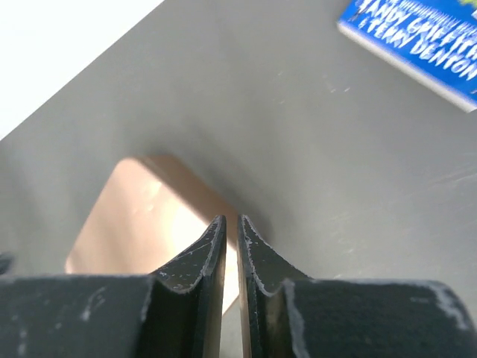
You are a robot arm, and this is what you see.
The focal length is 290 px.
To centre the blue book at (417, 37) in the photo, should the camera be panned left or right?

right

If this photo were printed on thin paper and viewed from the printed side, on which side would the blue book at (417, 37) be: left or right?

right

